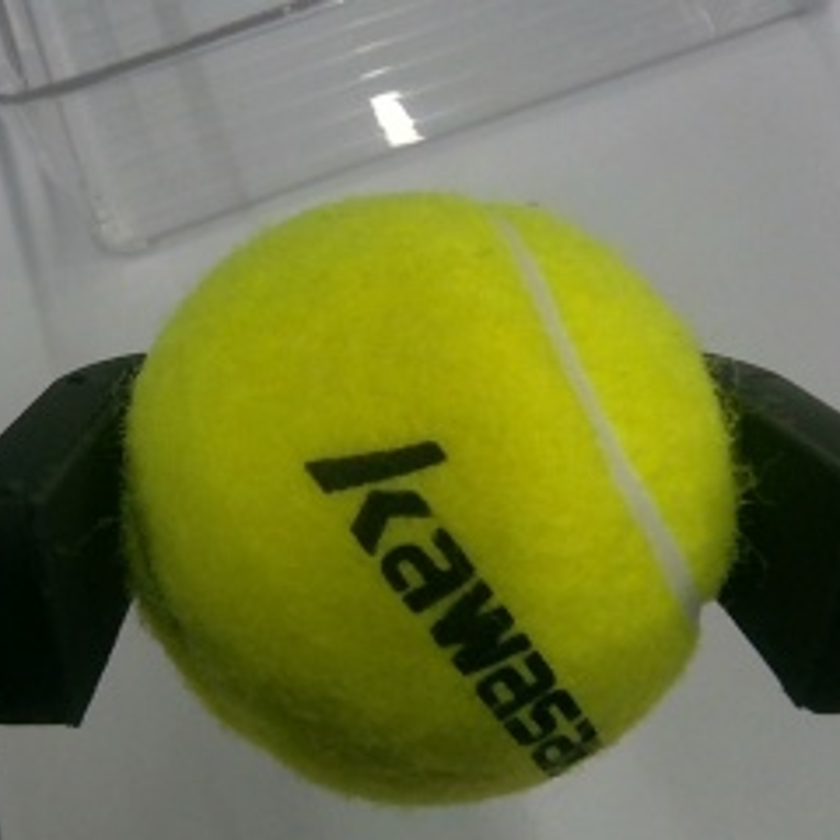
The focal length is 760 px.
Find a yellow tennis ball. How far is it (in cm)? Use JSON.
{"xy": [432, 498], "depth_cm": 6.4}
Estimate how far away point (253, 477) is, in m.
0.067
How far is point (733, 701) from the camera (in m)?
0.200
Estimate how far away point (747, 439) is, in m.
0.085
